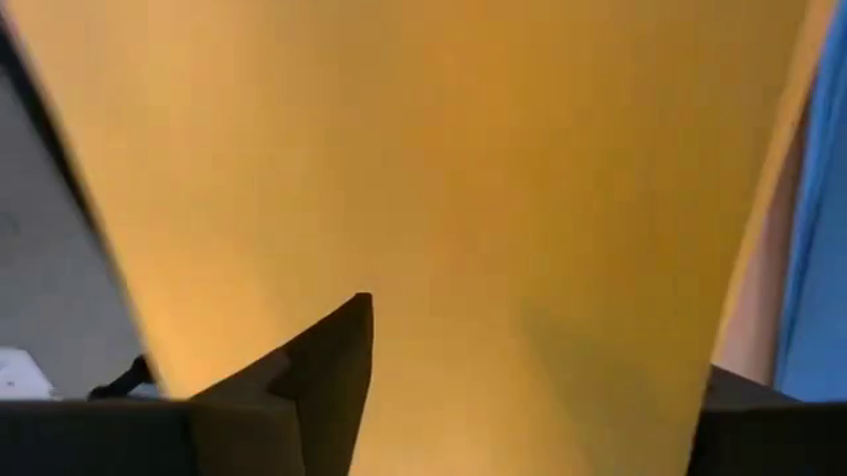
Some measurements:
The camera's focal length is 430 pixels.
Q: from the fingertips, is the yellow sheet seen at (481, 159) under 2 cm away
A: Nope.
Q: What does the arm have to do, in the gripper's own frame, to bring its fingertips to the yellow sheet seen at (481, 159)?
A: Right: 0.6 cm, up: 3.4 cm, forward: 2.7 cm.
